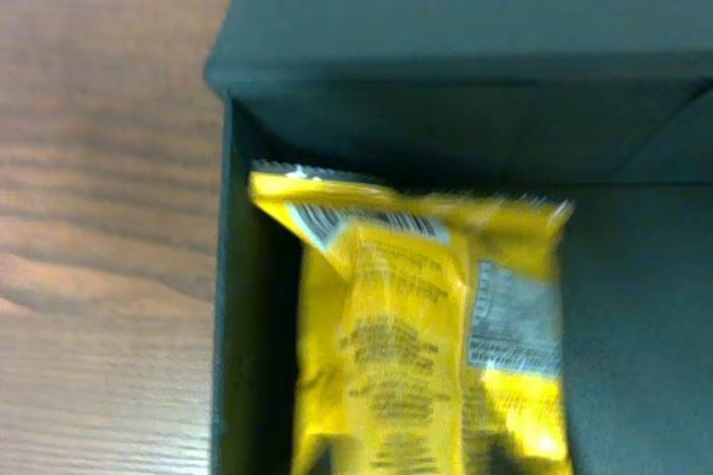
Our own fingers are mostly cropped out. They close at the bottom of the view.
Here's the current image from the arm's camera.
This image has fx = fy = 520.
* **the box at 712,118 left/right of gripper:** right
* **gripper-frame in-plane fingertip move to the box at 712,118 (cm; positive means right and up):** 8.4, 5.4
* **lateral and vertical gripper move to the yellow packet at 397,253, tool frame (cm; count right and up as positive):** -0.2, 2.2
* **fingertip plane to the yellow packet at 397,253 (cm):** 5.5
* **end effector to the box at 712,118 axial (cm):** 7.5
